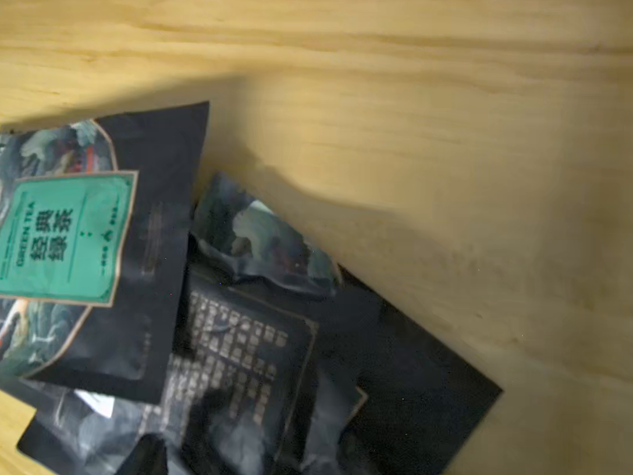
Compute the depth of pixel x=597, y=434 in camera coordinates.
roughly 9.7 centimeters
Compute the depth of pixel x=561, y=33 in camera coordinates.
roughly 11.7 centimeters
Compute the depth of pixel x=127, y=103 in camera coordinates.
roughly 13.7 centimeters
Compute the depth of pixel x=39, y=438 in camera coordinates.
roughly 11.1 centimeters
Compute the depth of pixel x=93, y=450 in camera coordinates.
roughly 10.4 centimeters
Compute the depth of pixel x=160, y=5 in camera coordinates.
roughly 14.5 centimeters
